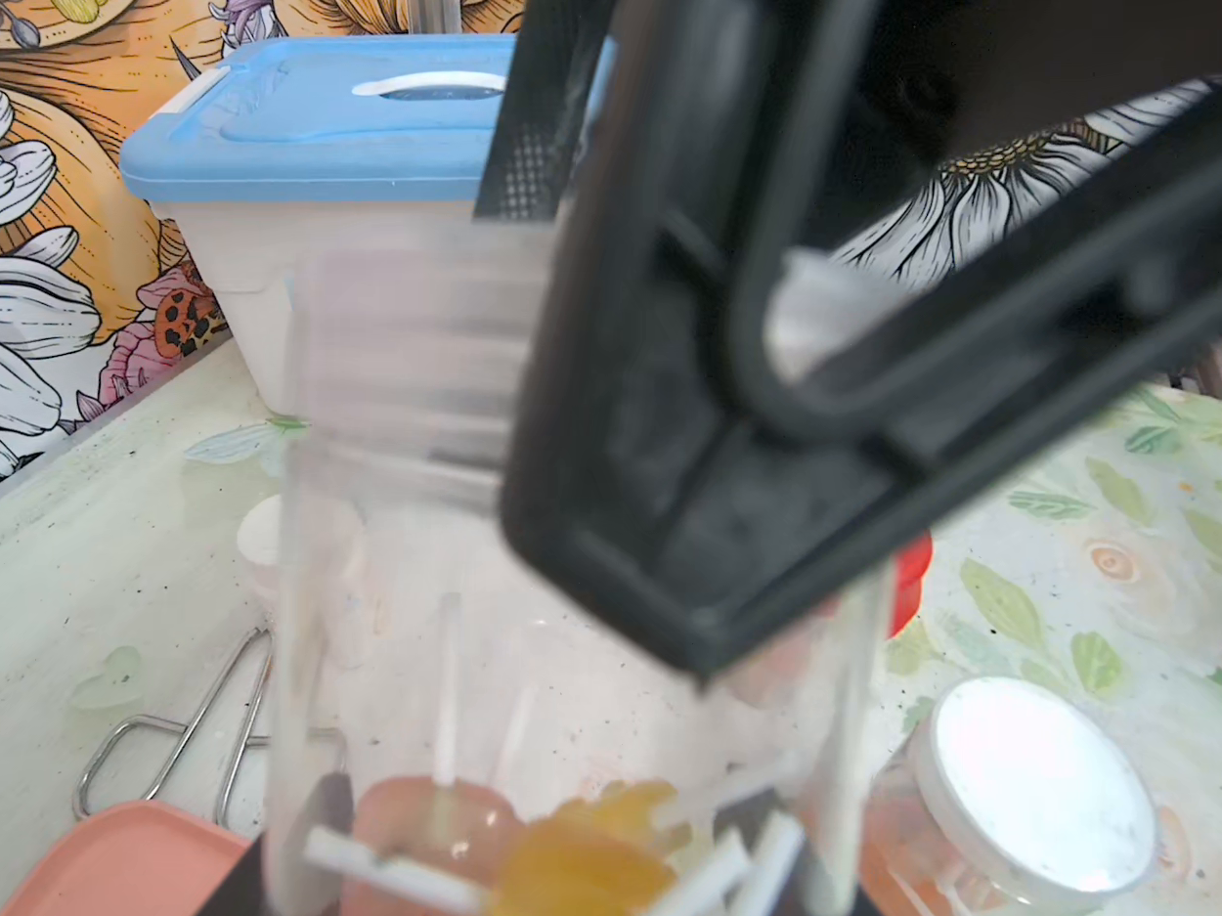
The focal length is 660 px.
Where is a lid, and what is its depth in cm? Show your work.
Position in the image: (1032, 791)
Edges: (970, 860), (1100, 730)
Span in pixels = √((1100 - 970)² + (860 - 730)²) = 184 px
Actual span ≈ 5.3 cm
Distance = focal length · actual span / span in pixels = 660 · 5.3 / 184 = 19.0 cm
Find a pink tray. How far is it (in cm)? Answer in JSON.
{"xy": [126, 877], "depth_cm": 27.3}
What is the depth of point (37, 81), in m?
0.422
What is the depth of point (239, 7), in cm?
52.6
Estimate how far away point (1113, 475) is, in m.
0.430
